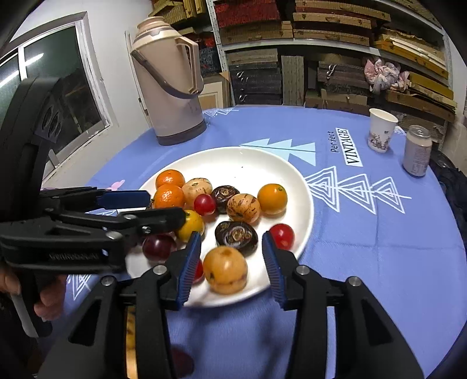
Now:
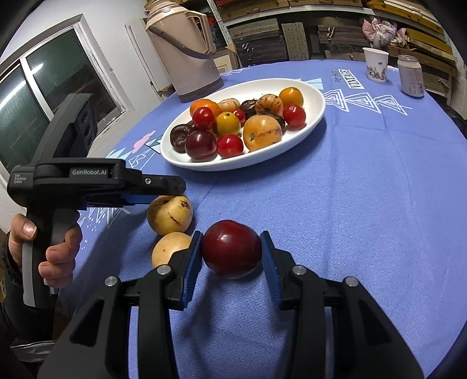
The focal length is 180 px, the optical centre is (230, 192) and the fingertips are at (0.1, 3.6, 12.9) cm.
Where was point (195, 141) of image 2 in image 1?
[153, 246]
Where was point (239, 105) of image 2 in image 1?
[210, 192]
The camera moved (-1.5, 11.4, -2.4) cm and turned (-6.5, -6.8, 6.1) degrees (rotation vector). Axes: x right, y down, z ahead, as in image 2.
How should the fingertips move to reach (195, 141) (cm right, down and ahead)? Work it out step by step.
Match in image 1: (153, 246)
Lens distortion: too large to triangulate
Depth ≈ 21.2 cm
Right of the camera ≈ -4.3 cm
Down from the camera ≈ -6.2 cm
From the fingertips = (right, down, depth) - fingertips = (-4.3, -6.2, 21.2) - (0.1, 3.6, 12.9) = (-4.4, -9.8, 8.3) cm
Between the fingers? no
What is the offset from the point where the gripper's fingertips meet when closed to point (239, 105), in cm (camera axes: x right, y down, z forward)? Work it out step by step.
Match in image 1: (210, 192)
Lens distortion: too large to triangulate
Depth ≈ 26.8 cm
Right of the camera ≈ 1.5 cm
Down from the camera ≈ -14.1 cm
From the fingertips = (right, down, depth) - fingertips = (1.5, -14.1, 26.8) - (0.1, 3.6, 12.9) = (1.4, -17.7, 13.9) cm
Between the fingers? no
